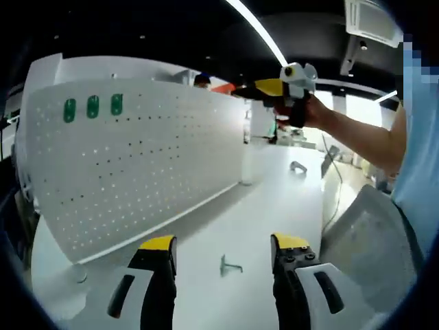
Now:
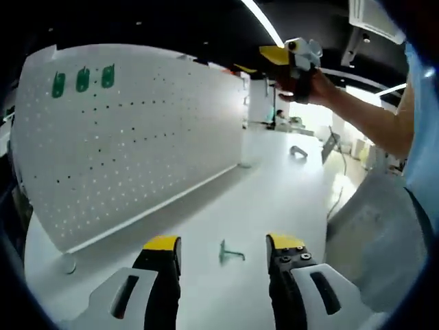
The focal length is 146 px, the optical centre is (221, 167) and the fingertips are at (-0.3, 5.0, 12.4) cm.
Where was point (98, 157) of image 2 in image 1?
[109, 178]
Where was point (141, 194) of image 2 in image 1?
[149, 213]
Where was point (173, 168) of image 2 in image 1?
[178, 187]
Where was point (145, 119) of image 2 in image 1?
[151, 141]
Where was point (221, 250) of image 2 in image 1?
[221, 263]
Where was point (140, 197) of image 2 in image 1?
[147, 216]
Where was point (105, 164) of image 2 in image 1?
[116, 185]
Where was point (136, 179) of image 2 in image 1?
[145, 199]
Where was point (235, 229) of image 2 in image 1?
[235, 245]
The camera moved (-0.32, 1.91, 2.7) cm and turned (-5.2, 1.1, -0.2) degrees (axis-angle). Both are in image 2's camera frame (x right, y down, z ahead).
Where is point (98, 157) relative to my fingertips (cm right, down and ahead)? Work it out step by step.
Match in image 1: (109, 178)
Lens distortion: too large to triangulate
Estimated depth ≈ 19.4 cm
Right of the camera ≈ -22.3 cm
Down from the camera ≈ -1.9 cm
From the fingertips = (right, down, depth) - fingertips = (-22.3, -1.9, 19.4) - (-0.3, 5.0, 12.4) = (-22.0, -6.9, 7.0) cm
Would the fingertips close on that exact spot? no
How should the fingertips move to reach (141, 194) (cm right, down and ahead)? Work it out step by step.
Match in image 1: (149, 213)
Lens distortion: too large to triangulate
Estimated depth ≈ 29.2 cm
Right of the camera ≈ -18.1 cm
Down from the camera ≈ 6.0 cm
From the fingertips = (right, down, depth) - fingertips = (-18.1, 6.0, 29.2) - (-0.3, 5.0, 12.4) = (-17.8, 1.0, 16.8) cm
Would the fingertips close on that exact spot? no
